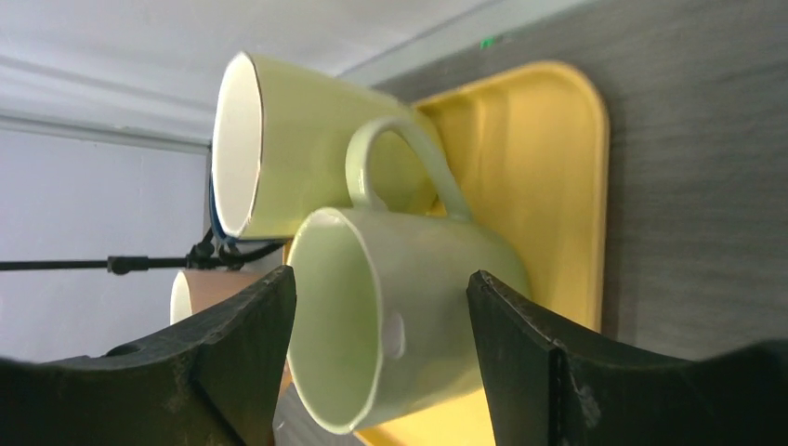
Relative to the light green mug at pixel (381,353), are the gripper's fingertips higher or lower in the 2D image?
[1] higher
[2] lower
[1] higher
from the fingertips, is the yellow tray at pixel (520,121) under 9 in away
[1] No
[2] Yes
[2] Yes
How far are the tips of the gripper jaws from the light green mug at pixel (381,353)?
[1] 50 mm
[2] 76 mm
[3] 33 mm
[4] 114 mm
[3] 33 mm
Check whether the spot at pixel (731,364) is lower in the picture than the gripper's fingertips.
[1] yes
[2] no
[1] yes
